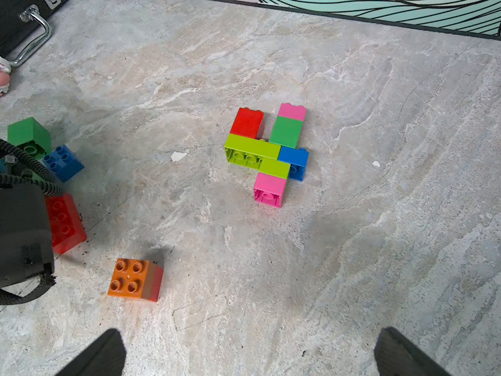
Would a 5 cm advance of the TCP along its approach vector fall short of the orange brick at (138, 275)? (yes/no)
Yes

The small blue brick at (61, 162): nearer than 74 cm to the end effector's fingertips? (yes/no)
Yes

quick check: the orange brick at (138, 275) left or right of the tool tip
Left

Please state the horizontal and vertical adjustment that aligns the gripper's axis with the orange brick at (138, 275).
Left 9.7 cm and down 7.8 cm

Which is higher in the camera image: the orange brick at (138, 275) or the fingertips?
The orange brick at (138, 275)

